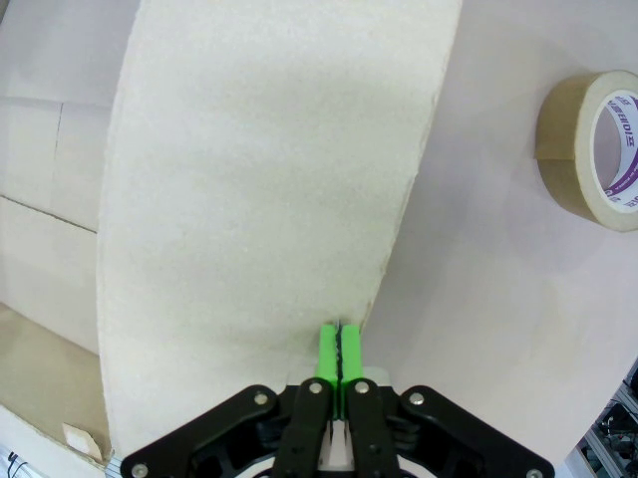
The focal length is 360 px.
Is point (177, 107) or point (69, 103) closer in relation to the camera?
point (177, 107)

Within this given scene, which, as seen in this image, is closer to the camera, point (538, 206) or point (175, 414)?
point (175, 414)

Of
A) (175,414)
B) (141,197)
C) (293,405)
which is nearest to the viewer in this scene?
(293,405)

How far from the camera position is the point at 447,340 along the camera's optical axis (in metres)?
0.262

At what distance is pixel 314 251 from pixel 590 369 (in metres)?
0.335

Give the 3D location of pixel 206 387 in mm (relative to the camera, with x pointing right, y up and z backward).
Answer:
(-53, -66, -152)

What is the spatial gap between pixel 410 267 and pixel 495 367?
0.421ft

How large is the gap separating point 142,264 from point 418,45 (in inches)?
5.13

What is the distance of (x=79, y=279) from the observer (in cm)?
25.7

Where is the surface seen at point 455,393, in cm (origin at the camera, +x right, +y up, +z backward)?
(11.8, -12.8, -27.8)

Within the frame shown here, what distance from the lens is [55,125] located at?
219 mm

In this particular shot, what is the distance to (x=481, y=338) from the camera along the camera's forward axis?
0.261 m

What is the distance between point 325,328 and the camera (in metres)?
0.134

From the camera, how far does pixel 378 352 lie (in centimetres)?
26.6

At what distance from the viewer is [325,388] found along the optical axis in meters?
0.100

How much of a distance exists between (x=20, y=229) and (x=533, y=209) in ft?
1.426

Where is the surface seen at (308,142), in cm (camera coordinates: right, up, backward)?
(-0.4, 3.4, -11.3)

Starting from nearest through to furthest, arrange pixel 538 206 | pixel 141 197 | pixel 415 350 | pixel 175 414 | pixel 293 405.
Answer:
pixel 293 405 < pixel 141 197 < pixel 175 414 < pixel 538 206 < pixel 415 350

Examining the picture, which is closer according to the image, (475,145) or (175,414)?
(175,414)

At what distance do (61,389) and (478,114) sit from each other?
1.268 feet

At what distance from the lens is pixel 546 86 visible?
20.1cm

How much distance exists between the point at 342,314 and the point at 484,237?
0.153 meters

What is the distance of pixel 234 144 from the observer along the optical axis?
114mm
